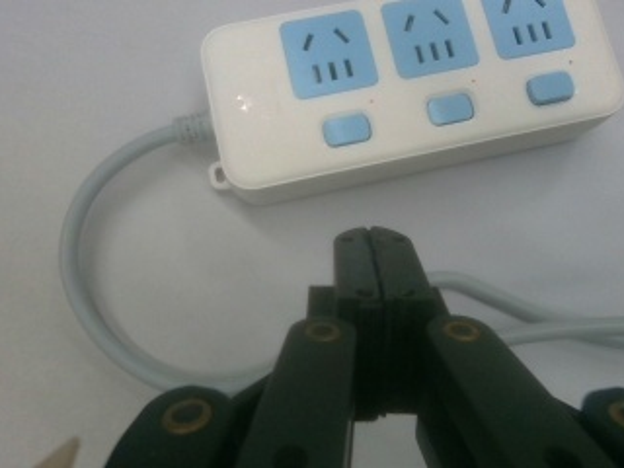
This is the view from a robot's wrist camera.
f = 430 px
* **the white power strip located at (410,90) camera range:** 16.5 centimetres.
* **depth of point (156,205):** 19.0 centimetres.
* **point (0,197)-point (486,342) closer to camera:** Point (486,342).
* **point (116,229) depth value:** 18.9 centimetres.
